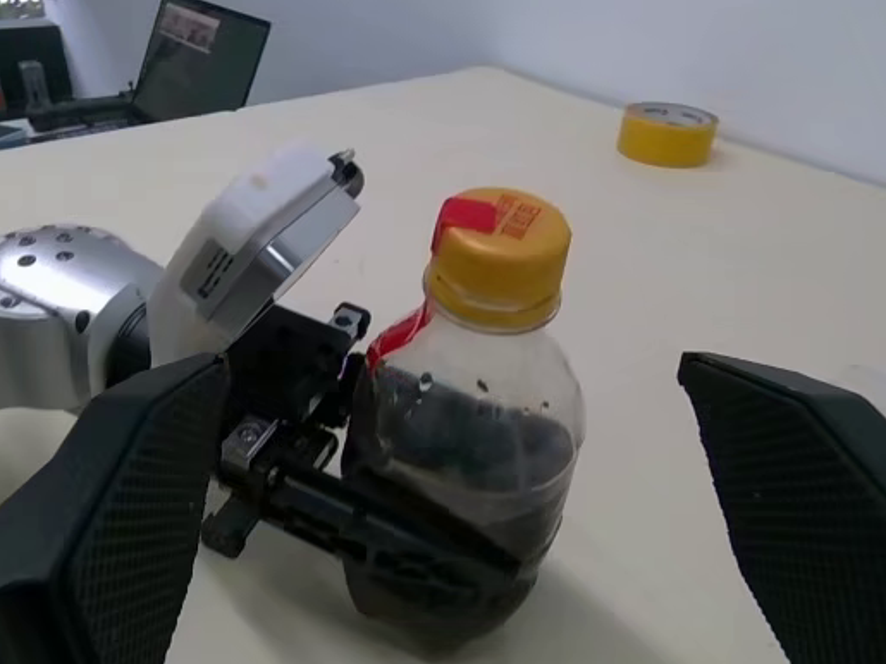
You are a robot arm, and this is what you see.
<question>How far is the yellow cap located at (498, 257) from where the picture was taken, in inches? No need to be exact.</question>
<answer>About 6 inches.</answer>
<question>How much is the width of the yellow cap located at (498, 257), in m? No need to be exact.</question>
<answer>About 0.03 meters.</answer>
